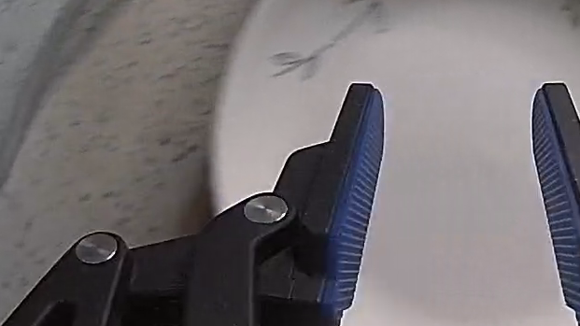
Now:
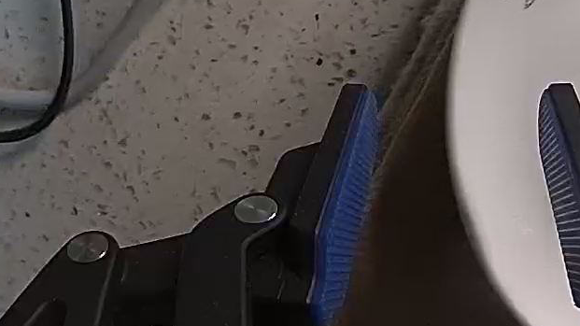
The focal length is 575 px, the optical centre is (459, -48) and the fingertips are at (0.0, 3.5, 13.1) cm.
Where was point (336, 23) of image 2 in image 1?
[175, 106]
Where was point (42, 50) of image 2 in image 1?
out of view
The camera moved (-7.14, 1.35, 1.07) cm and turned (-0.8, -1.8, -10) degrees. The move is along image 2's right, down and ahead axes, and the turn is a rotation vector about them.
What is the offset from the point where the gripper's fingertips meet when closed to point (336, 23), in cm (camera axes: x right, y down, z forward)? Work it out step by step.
In image 1: (175, 106)
Lens distortion: too large to triangulate
Depth by eye: about 19.3 cm
Right of the camera = (x - centre x) * depth / focal length = (336 - 459) * 19.3 / 575 = -4.1 cm
Down from the camera = (y - centre y) * depth / focal length = (23 - (-48)) * 19.3 / 575 = 2.4 cm
Offset = (right, down, depth) - fingertips = (-4.1, 2.4, 19.3) - (0.0, 3.5, 13.1) = (-4.1, -1.1, 6.2) cm
Is that point where the fingertips would close? no
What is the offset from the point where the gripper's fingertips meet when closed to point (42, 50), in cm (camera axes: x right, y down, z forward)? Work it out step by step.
In image 1: out of view, so can't triangulate
Depth by eye: about 15.6 cm
Right of the camera: about -14.2 cm
Down from the camera: about 3.4 cm
Offset = (right, down, depth) - fingertips = (-14.2, 3.4, 15.6) - (0.0, 3.5, 13.1) = (-14.2, -0.1, 2.5) cm
Is that point where the fingertips would close? no
